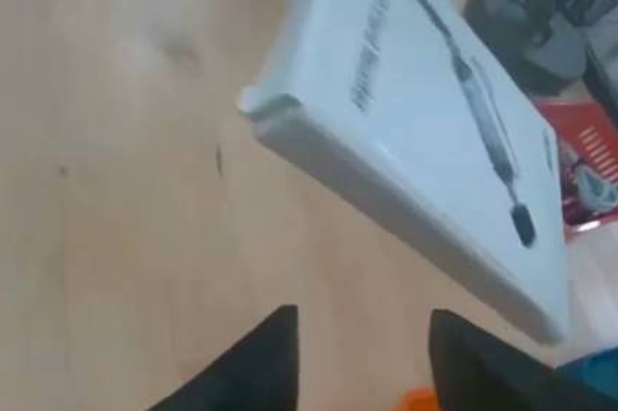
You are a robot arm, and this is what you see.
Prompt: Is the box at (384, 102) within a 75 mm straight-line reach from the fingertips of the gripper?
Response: yes

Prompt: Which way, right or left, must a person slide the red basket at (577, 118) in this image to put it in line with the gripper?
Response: left

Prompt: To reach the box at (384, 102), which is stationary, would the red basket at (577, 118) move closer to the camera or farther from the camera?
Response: closer

